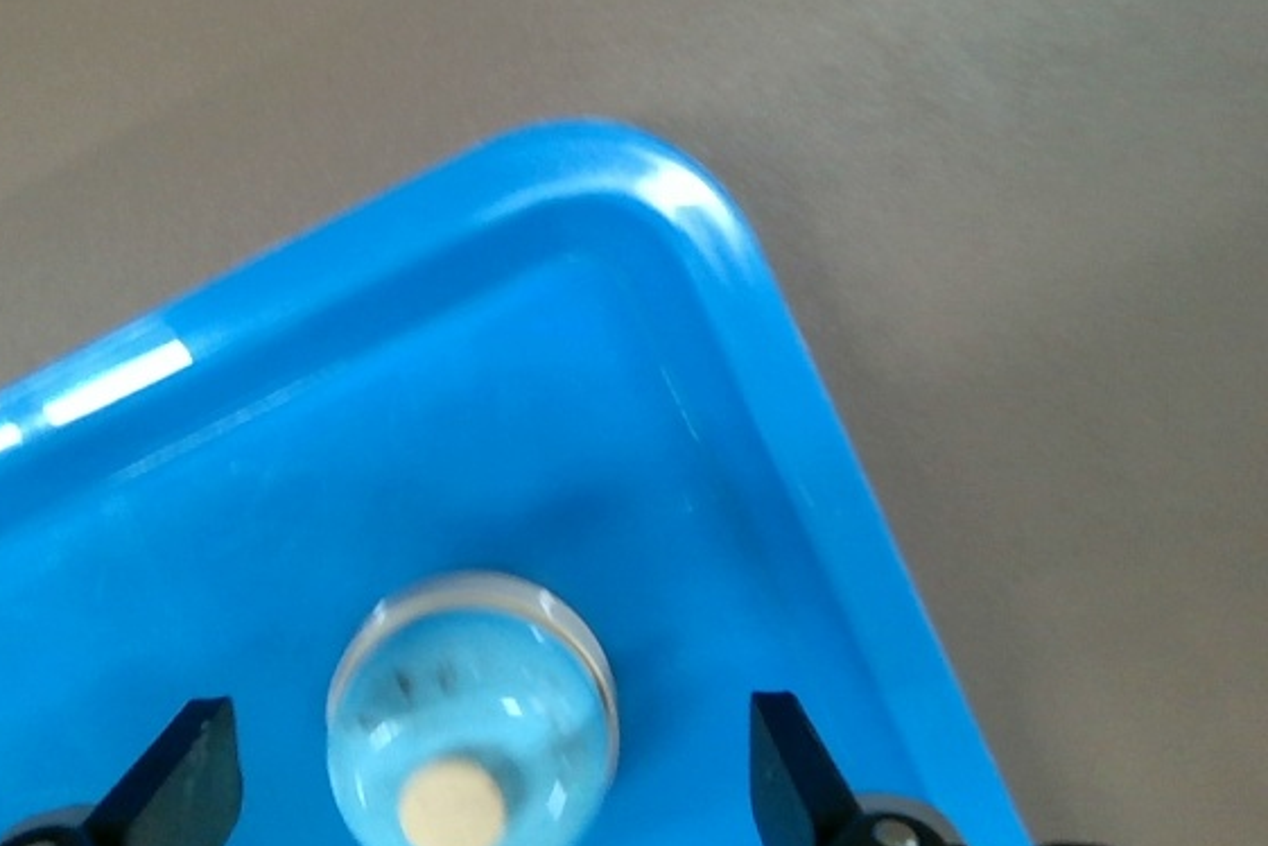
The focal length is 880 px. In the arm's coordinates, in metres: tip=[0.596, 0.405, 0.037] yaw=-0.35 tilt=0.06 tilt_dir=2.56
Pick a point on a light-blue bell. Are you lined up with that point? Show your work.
Light-blue bell: at (473, 729)
Spot straight below the gripper: (495, 698)
Error right in the picture ~ -0.004 m
Error up in the picture ~ -0.006 m
Picture right, in the arm's axes = (cos(yaw), sin(yaw)) = (cos(-0.35), sin(-0.35)) = (0.939, -0.343)
Picture up, in the arm's axes = (-sin(yaw), cos(yaw)) = (0.343, 0.939)
Move = error right * picture right + error up * picture up = -0.004 * (0.939, -0.343) + (-0.006) * (0.343, 0.939) = (-0.006, -0.004) m
Goal = tip + move = (0.596, 0.405) + (-0.006, -0.004) = (0.590, 0.401) m
Length of the move = sqrt((-0.006)**2 + (-0.004)**2) = 0.007 m
Lined up (within 0.02 m)? 0.007 < 0.02, so yes
